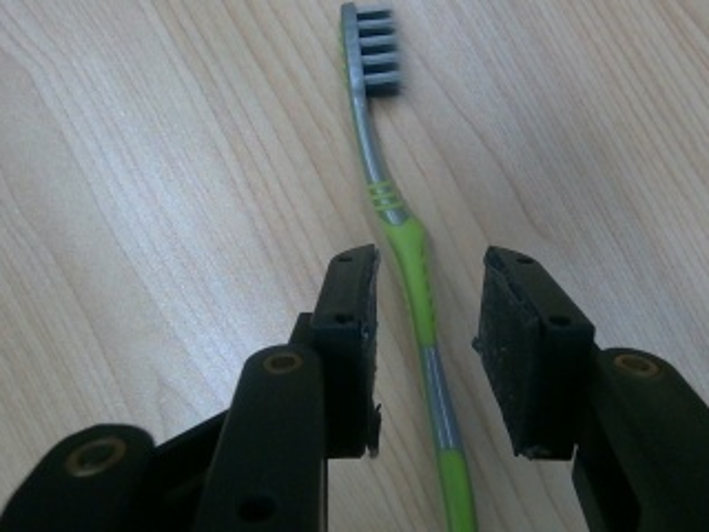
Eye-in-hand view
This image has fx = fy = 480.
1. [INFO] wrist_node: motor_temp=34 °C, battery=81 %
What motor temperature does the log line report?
The log line reports a motor temperature of 34 °C.
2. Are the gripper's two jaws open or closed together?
The gripper's jaws are open.
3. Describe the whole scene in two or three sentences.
A green and grey toothbrush lies on a light surface with a wood-grain pattern. Its bristles are near the top of the photo, and its handle runs down between the two jaws of a gripper.
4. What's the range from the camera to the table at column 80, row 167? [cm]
15.5 cm
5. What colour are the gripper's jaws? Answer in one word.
Black
